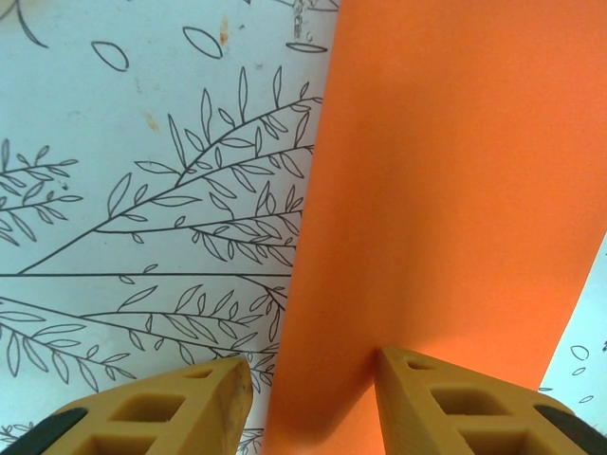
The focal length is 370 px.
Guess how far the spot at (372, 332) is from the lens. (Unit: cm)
9.2
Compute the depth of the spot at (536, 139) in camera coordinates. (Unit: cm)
8.7
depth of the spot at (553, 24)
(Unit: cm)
7.8
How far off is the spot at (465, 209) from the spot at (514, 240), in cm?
1.9
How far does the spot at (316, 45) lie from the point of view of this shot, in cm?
7.0
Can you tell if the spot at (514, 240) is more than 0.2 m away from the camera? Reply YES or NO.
NO.
